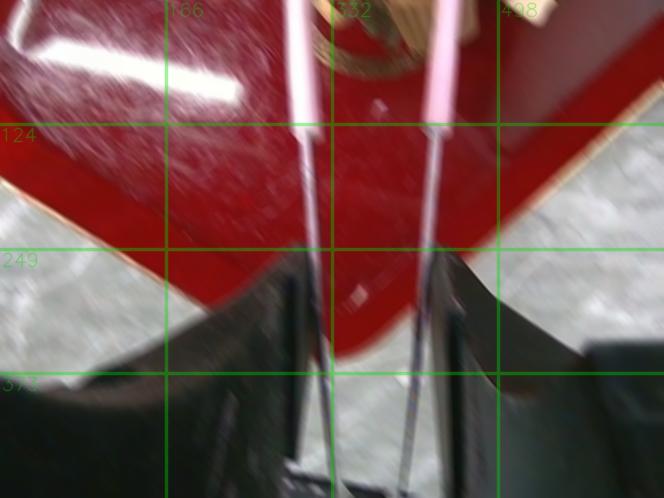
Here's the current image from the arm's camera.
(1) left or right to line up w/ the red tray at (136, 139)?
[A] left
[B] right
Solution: [A]
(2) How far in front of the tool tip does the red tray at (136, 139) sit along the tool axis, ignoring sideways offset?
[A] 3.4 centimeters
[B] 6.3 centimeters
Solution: [B]
